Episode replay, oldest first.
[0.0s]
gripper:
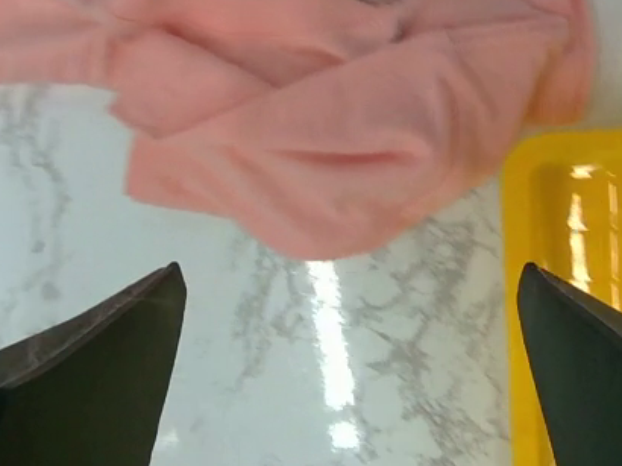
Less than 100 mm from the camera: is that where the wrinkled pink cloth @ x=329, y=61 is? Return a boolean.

False

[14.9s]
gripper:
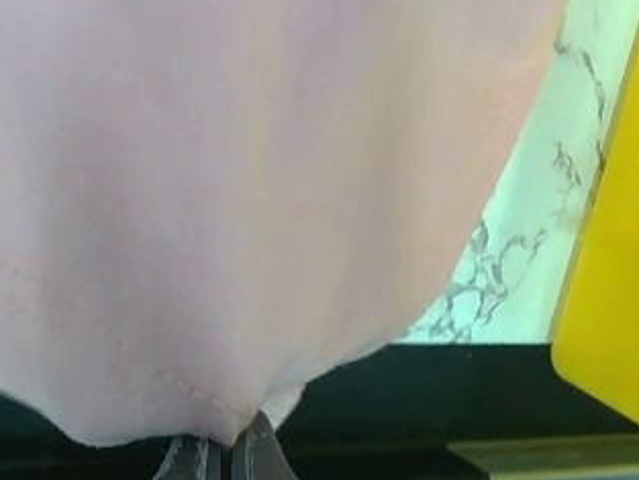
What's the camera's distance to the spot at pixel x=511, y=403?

Around 217 mm.

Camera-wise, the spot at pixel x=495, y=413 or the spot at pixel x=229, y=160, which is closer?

The spot at pixel x=229, y=160.

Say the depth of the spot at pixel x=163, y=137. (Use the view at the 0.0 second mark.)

Around 302 mm.

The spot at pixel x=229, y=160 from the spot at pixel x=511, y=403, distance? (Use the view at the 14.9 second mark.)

Around 113 mm.

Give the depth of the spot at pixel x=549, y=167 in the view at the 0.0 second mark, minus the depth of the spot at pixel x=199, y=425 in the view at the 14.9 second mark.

103 mm.

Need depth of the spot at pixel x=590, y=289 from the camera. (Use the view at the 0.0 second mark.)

Around 285 mm.

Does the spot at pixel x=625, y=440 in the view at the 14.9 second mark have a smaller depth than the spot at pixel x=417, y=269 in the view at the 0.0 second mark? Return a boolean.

True

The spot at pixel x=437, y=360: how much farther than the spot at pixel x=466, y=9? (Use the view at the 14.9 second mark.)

Around 37 mm.

